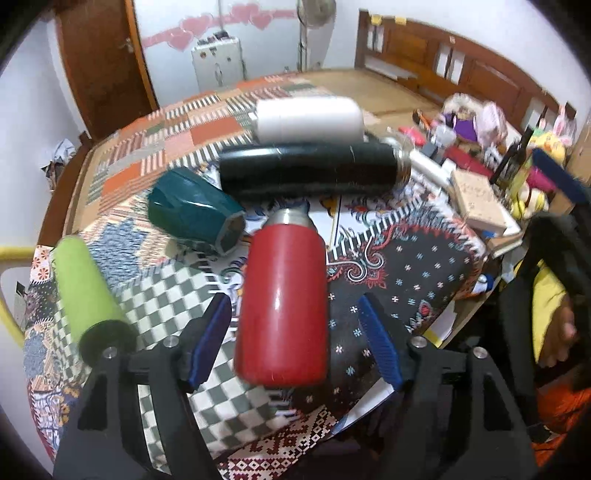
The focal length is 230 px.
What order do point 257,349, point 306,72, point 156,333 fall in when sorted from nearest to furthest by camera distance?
point 257,349, point 156,333, point 306,72

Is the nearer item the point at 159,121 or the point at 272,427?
the point at 272,427

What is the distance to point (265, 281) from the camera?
0.133m

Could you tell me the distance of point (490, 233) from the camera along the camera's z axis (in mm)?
330

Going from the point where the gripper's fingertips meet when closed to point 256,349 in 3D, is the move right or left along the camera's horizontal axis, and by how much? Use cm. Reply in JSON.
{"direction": "left", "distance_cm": 2.1}

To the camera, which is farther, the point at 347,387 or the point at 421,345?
the point at 347,387

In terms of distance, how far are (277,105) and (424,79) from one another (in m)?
1.296

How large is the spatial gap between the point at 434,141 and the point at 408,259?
0.545 meters

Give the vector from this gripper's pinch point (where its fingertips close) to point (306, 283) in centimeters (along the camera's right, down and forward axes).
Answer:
(0.7, -0.7, 0.6)

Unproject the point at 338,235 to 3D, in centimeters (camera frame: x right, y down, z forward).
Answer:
(4.2, -0.2, 22.2)

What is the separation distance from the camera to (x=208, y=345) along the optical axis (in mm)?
79

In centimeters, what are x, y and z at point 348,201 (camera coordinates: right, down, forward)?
(5.9, -4.1, 25.2)

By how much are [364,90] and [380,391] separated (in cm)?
125.4

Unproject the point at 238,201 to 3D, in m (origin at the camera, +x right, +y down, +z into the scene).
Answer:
(-0.065, -0.041, 0.249)

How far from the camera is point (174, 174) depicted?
0.186 m

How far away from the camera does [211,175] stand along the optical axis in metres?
0.291

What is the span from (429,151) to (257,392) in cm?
67.2

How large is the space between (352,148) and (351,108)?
0.236ft

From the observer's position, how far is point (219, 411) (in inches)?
5.08

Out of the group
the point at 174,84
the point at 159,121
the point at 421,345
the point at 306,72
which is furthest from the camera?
the point at 174,84

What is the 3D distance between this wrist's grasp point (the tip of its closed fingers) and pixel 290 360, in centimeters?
3.9

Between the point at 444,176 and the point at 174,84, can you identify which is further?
the point at 174,84

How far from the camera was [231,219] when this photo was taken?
0.182 meters

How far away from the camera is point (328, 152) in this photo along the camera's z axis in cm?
20.9

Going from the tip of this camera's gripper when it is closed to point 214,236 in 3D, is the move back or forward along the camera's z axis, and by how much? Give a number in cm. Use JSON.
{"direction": "forward", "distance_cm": 4.6}

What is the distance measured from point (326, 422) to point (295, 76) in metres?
1.470

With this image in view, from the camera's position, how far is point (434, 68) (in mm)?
822
